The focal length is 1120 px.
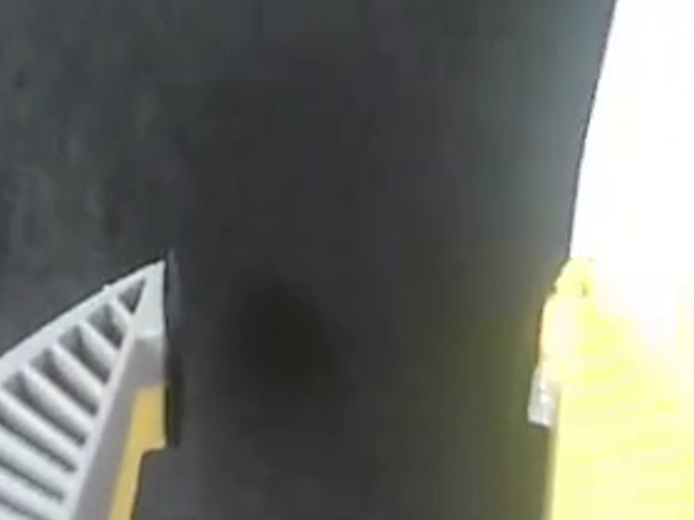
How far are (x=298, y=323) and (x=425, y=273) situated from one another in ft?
0.055

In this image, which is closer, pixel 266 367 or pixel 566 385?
pixel 566 385

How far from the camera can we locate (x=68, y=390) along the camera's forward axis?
0.108 meters

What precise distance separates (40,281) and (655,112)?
0.076 meters

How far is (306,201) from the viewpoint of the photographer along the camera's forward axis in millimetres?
139

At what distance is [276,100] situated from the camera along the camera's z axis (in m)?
0.138

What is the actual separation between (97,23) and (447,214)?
0.049 metres

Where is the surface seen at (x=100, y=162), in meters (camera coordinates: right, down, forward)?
(-0.030, -0.012, 0.137)

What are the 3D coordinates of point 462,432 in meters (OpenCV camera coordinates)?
(0.014, 0.021, 0.143)

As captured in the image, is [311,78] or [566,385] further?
[311,78]

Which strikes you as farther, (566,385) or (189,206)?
(189,206)

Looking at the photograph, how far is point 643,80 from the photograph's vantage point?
0.131 m

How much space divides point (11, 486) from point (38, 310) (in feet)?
0.158

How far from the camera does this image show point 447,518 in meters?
0.144

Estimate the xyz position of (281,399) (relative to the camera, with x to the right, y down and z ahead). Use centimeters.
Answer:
(-0.8, 1.7, 14.2)

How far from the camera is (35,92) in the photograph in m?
0.136

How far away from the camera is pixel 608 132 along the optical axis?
5.38 inches

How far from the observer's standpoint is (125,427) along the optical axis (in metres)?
0.107

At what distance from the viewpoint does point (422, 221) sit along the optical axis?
0.460 feet

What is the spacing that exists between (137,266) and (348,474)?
37 mm

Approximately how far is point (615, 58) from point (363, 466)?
59 millimetres
